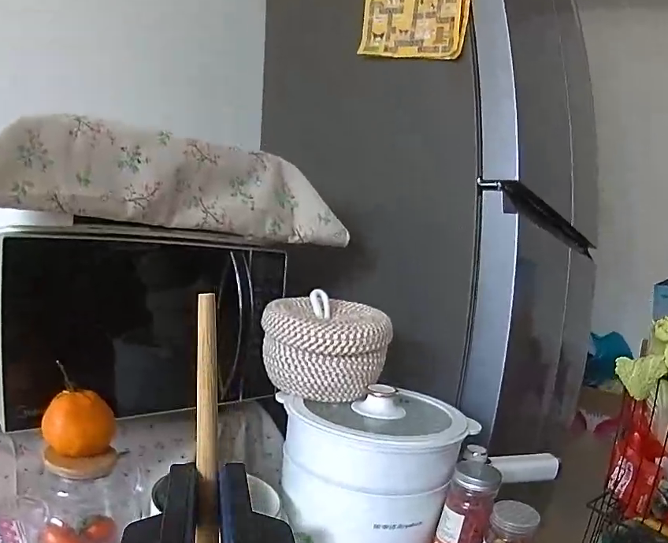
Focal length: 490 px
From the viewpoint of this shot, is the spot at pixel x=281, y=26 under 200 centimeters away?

yes

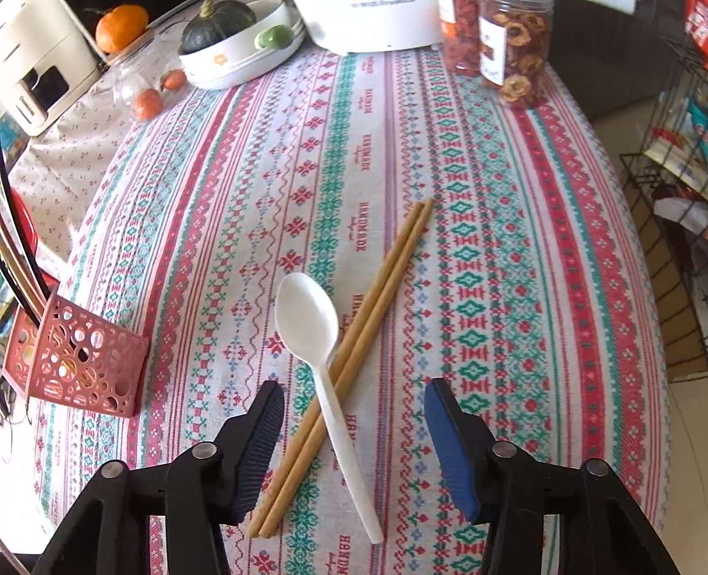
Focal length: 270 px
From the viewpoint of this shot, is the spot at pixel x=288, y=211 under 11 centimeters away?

no

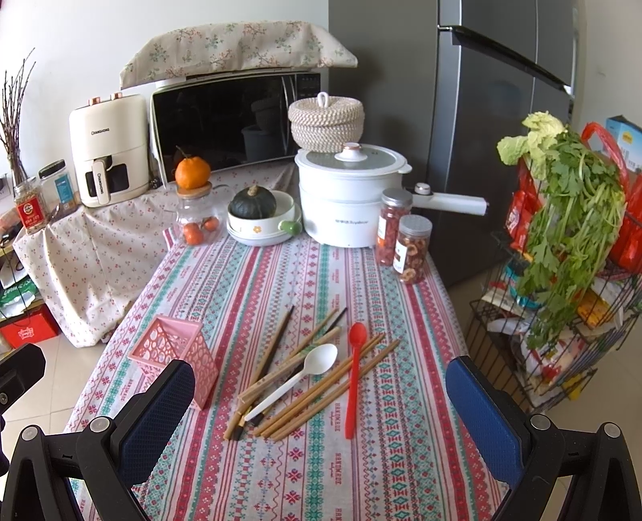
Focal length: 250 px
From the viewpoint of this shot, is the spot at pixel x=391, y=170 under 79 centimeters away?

yes

